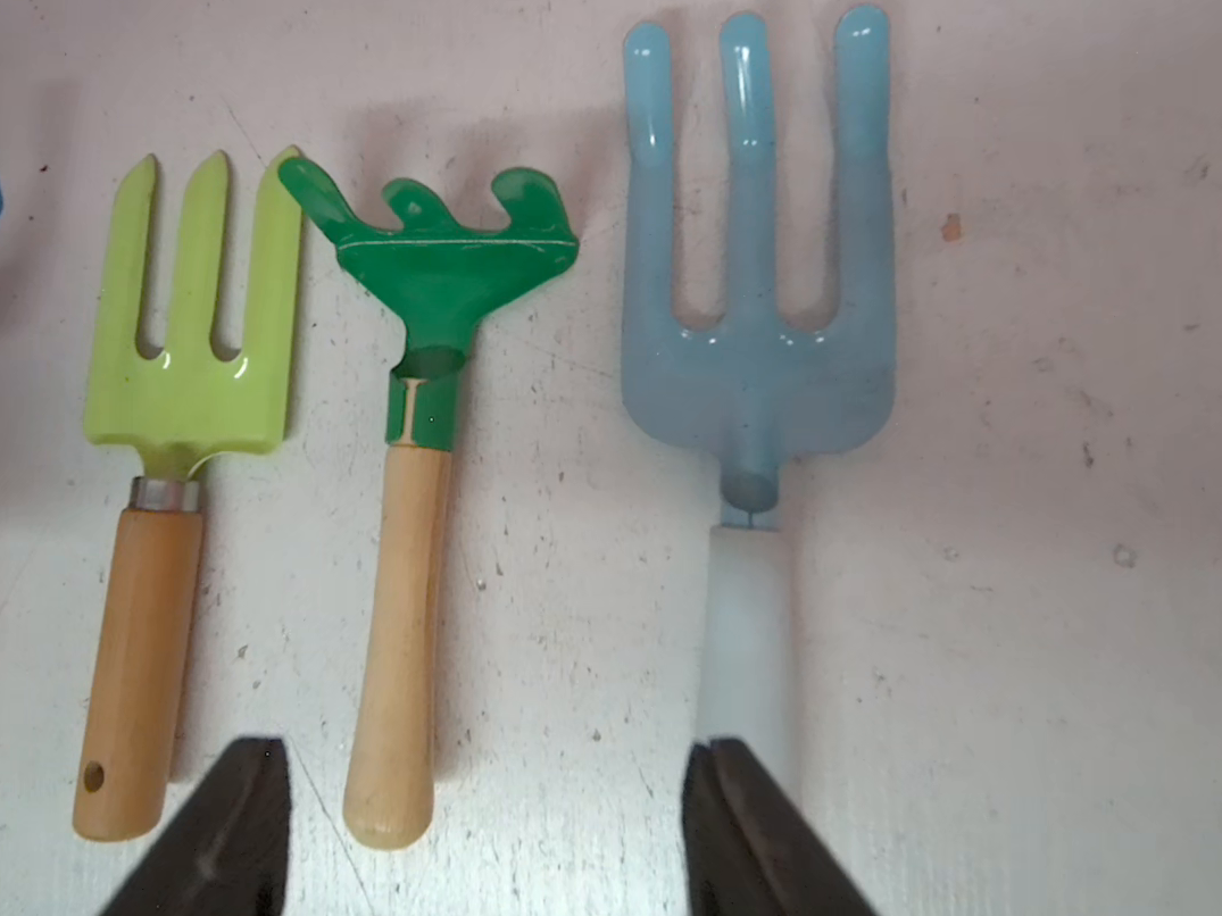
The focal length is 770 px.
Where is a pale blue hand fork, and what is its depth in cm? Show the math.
Position in the image: (761, 391)
Opposite edges: (624, 399), (892, 399)
Size in pixels = 892 - 624 = 268 px
Physical size ≈ 6.3 cm
Depth = focal length * physical size / size in pixels = 770 * 6.3 / 268 = 18.1 cm
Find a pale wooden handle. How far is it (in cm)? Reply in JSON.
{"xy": [132, 717], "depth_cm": 20.4}
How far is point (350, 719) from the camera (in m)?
0.213
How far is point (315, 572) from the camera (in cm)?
22.0
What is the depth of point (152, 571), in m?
0.212
